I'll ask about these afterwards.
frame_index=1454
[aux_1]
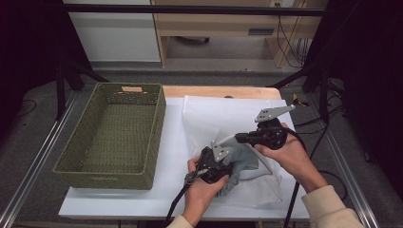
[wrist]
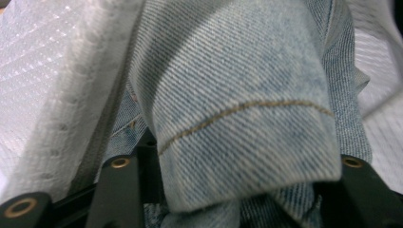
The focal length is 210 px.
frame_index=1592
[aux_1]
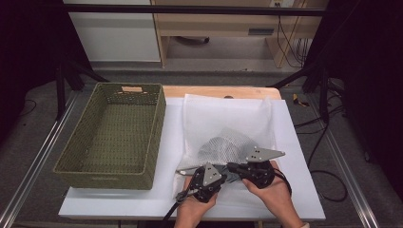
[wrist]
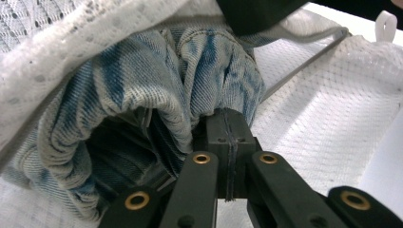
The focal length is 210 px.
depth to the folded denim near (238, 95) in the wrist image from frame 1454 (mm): 50
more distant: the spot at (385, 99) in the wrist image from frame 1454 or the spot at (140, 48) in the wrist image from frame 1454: spot at (385, 99) in the wrist image from frame 1454
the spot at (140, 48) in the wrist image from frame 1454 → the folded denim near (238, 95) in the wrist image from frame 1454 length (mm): 33
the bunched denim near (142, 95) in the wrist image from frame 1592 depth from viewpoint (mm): 66
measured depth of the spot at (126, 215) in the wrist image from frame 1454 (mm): 49
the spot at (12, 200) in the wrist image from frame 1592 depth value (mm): 118
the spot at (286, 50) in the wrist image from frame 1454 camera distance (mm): 55
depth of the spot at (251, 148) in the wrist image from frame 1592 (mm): 79
